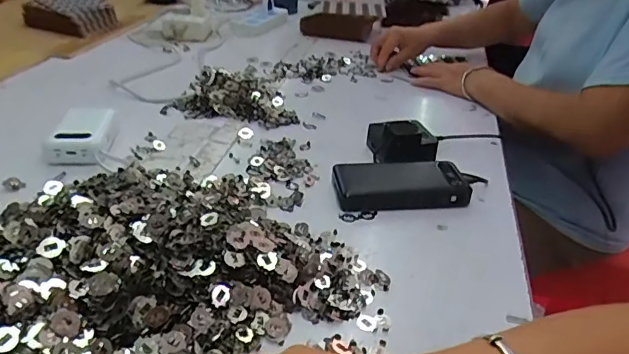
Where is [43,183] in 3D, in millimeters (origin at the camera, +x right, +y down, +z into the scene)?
(-321, 8, 589)

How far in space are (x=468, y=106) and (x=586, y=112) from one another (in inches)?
7.73

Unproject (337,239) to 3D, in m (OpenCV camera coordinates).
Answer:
(0.024, 0.065, 0.524)

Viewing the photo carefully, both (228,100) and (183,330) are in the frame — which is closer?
(183,330)

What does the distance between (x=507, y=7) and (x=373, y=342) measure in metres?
0.929

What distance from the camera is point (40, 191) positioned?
574 millimetres

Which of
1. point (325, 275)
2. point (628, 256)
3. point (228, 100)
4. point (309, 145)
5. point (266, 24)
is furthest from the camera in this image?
point (266, 24)

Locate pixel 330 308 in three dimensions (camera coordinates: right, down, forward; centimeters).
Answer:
(1.4, 11.6, 43.7)

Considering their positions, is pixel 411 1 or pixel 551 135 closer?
pixel 551 135

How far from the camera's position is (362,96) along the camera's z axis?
857 mm

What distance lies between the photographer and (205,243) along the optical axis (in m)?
0.425

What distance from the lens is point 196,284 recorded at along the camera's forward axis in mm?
421

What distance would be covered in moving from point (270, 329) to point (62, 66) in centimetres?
72.9

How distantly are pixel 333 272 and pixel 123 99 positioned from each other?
19.61 inches

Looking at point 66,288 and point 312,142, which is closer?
point 66,288

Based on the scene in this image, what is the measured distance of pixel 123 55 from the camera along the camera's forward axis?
38.27 inches

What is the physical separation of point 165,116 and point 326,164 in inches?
10.87

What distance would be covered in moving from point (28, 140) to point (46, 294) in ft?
1.114

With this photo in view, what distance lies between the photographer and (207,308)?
40.7 centimetres

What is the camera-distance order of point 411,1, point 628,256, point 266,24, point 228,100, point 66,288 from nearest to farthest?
point 66,288
point 228,100
point 628,256
point 266,24
point 411,1

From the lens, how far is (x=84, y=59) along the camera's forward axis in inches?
36.97

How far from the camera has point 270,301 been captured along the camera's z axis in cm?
42.5

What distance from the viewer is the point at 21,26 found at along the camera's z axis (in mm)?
1062
